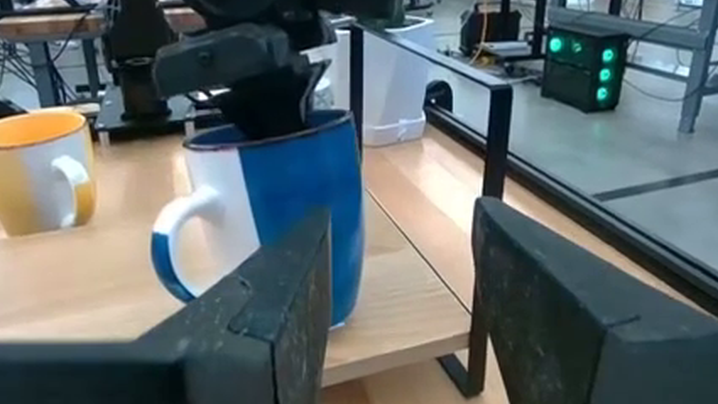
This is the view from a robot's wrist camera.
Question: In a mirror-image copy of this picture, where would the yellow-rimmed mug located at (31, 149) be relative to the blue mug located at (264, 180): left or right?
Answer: right

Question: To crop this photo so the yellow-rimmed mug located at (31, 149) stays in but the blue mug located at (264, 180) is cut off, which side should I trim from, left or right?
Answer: right

